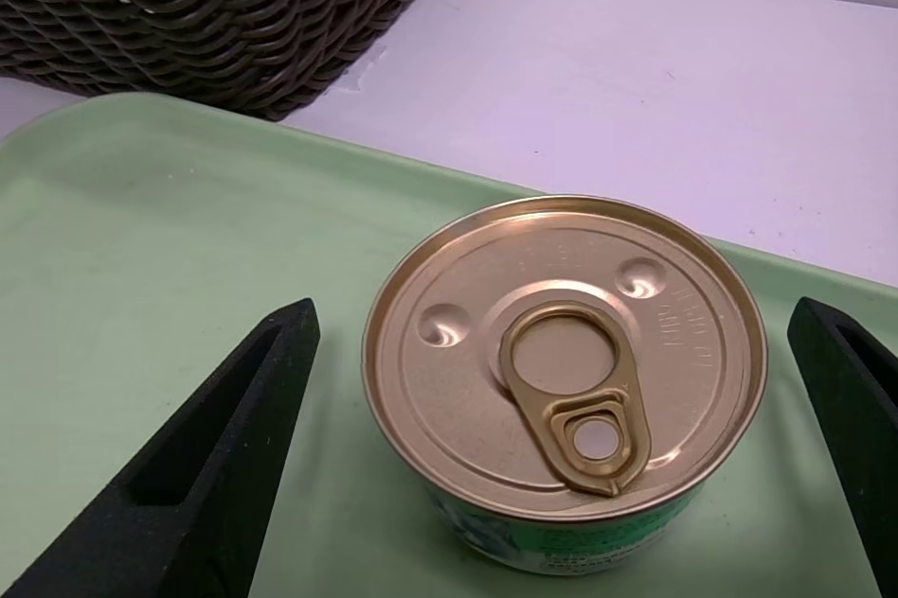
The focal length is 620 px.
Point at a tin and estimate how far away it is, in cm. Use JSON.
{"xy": [566, 342], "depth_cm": 10.2}
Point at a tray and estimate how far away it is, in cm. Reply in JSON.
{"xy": [158, 216], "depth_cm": 18.3}
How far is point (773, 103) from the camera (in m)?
0.20
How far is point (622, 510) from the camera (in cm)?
8.6
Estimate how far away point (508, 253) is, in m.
0.11
